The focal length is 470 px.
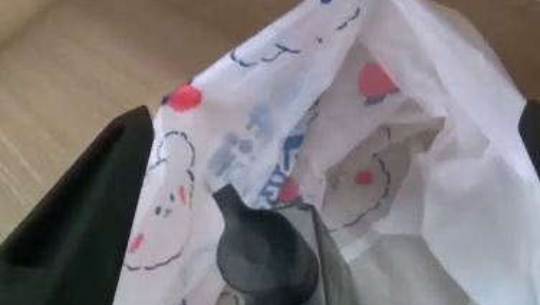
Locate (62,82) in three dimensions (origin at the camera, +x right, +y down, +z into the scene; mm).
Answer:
(-195, -66, 454)

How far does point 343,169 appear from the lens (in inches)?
12.02

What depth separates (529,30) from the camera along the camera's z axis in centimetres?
33.8

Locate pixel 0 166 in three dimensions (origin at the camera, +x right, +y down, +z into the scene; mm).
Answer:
(-233, 12, 422)

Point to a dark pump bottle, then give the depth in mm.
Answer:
(292, 289), 173 mm

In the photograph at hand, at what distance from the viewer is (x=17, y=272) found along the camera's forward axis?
2.99 inches

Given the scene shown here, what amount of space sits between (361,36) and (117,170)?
0.623 feet

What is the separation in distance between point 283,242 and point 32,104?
372mm

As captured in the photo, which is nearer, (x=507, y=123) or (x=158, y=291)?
(x=507, y=123)

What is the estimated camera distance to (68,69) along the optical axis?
18.17 inches

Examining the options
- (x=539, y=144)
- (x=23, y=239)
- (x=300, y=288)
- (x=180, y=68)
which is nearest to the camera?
(x=23, y=239)

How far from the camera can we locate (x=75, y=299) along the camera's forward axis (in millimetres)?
81

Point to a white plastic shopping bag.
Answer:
[414, 102]

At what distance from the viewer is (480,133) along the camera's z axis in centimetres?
23.9

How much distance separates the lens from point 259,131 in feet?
0.95

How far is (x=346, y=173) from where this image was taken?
0.30 meters

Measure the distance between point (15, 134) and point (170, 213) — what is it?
10.10 inches

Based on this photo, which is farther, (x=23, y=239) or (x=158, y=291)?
(x=158, y=291)

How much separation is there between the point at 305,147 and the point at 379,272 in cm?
8.9
